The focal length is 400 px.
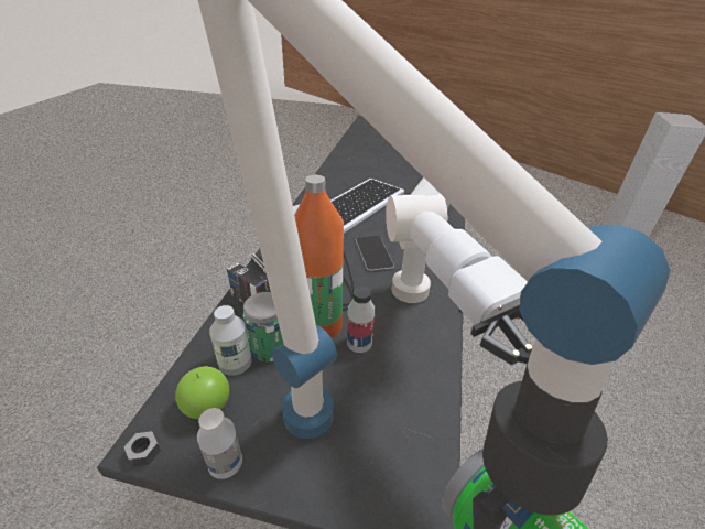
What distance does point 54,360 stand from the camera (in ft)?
5.739

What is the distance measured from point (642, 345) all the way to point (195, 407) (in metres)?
2.082

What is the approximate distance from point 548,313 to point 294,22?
0.830 ft

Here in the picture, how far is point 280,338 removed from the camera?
0.697m

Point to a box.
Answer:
(245, 282)

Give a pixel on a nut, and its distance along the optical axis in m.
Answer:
[138, 443], 0.585 m

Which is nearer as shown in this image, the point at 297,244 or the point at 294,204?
the point at 297,244

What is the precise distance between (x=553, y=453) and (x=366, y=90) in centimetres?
27.3

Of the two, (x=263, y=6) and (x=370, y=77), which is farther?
(x=263, y=6)

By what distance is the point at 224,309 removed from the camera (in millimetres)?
651

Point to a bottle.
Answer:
(322, 254)

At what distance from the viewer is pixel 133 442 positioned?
577mm

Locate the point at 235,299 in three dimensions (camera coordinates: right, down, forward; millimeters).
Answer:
(-248, 73, 852)

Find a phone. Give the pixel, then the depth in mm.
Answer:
(373,254), 982 mm

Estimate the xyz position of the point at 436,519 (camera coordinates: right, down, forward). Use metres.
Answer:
(0.109, 0.331, 0.524)

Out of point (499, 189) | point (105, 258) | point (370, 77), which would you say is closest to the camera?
point (499, 189)

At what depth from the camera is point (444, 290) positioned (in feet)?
2.928

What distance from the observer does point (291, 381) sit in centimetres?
53.6

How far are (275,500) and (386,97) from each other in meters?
0.520

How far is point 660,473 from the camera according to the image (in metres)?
1.425

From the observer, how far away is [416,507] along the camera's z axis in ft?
1.756
